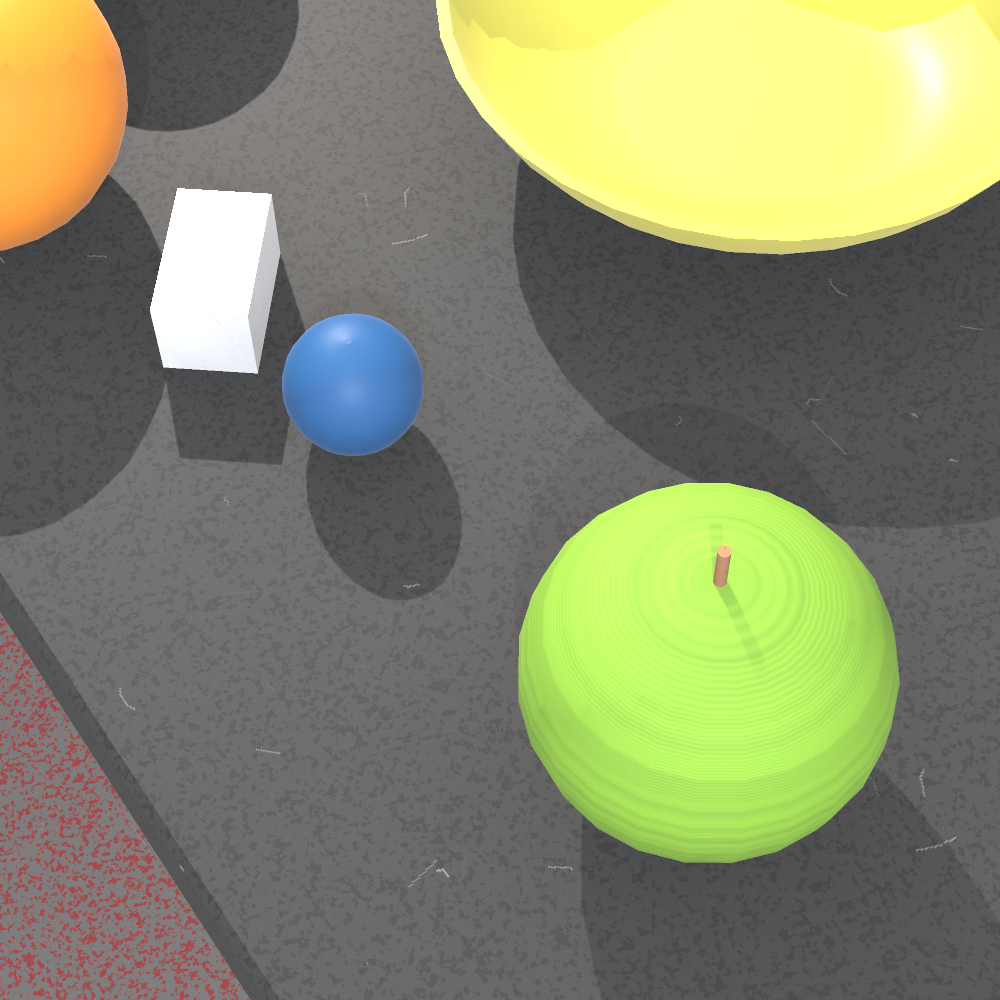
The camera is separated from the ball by four hundred fifty-one millimetres.
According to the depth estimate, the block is four hundred seventy-six millimetres from the camera.
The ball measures thirty-one millimetres across.
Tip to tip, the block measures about forty-two millimetres.
